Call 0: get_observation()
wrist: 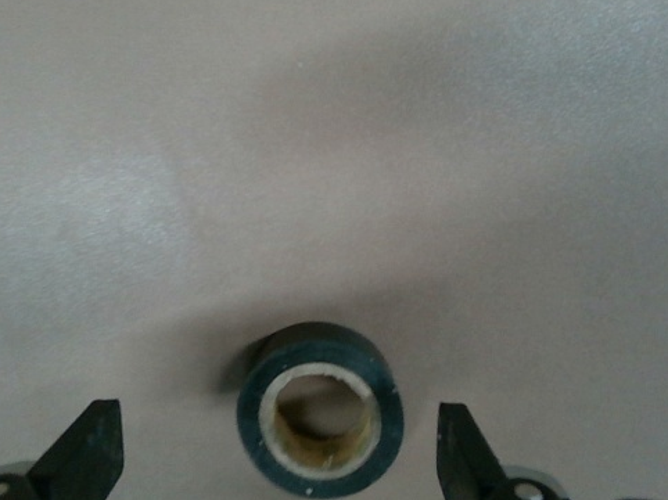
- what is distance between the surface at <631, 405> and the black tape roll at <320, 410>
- Around 10 centimeters.
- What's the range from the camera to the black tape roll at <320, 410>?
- Around 18 centimeters.
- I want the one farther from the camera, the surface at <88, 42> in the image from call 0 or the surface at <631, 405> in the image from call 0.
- The surface at <631, 405> in the image from call 0.
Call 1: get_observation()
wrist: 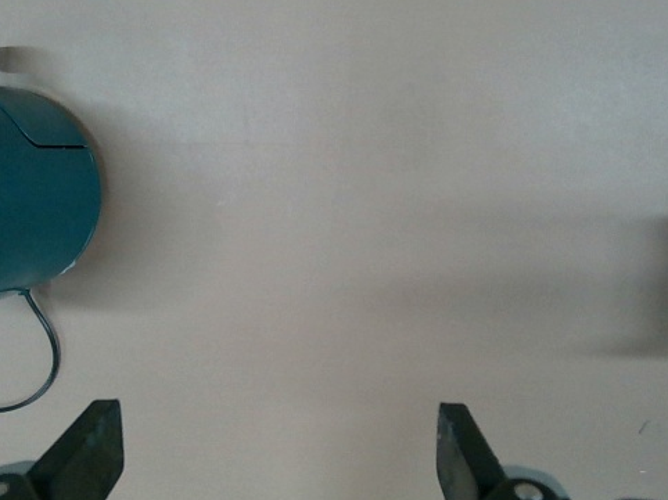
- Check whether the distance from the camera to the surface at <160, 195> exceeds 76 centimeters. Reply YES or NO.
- NO.
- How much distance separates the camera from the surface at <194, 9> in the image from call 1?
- Around 56 centimeters.
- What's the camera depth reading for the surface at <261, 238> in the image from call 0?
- Around 16 centimeters.
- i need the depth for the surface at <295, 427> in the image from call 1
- Around 65 centimeters.
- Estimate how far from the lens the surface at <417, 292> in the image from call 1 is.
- Around 62 centimeters.
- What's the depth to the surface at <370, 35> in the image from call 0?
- Around 16 centimeters.
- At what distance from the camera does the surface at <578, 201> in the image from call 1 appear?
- Around 61 centimeters.
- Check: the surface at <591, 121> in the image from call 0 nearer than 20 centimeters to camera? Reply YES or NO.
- YES.
